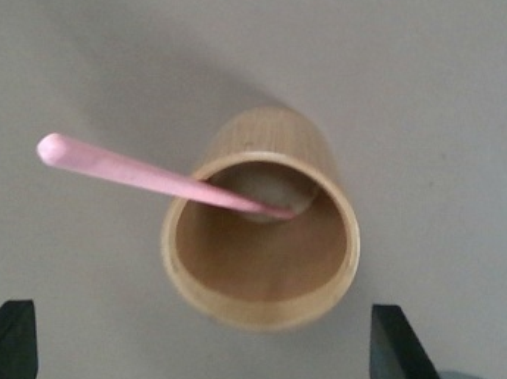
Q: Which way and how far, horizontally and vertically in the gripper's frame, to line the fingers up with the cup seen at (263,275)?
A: right 0.020 metres / down 0.034 metres
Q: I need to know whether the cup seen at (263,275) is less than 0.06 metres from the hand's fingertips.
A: no
